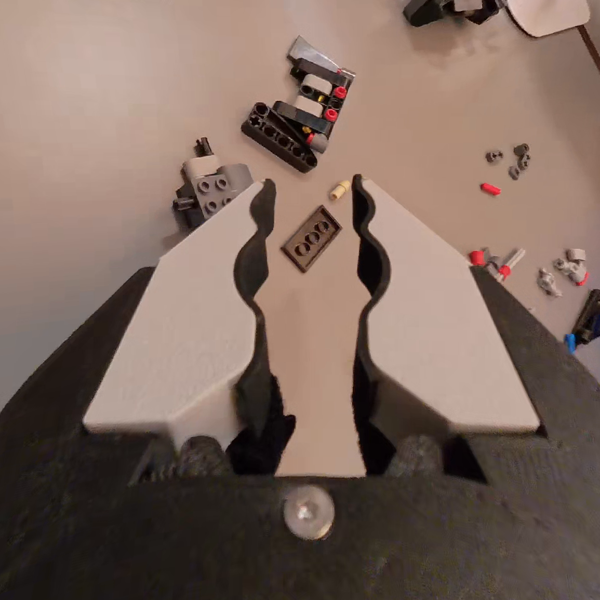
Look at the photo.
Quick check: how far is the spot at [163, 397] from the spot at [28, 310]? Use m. About 0.100 m, straight-line.
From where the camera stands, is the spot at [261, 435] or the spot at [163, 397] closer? The spot at [163, 397] is closest.
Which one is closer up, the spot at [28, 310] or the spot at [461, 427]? That would be the spot at [461, 427].
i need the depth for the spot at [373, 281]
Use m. About 0.106 m from the camera.
